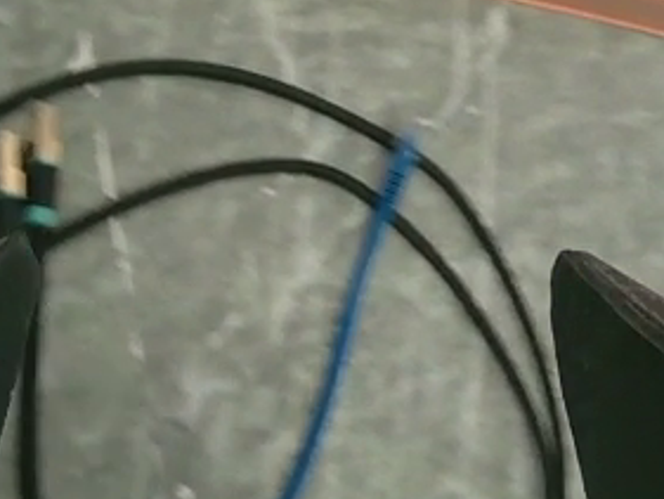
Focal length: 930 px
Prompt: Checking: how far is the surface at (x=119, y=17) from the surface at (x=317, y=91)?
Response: 3.7 in

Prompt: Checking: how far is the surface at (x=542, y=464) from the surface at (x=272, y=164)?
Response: 7.9 in

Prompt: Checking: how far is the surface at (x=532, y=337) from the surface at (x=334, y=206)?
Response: 5.2 in

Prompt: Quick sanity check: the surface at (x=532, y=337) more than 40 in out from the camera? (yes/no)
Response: no

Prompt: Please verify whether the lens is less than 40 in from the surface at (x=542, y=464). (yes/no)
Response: yes

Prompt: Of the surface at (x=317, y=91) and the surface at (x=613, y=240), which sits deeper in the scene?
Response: the surface at (x=613, y=240)

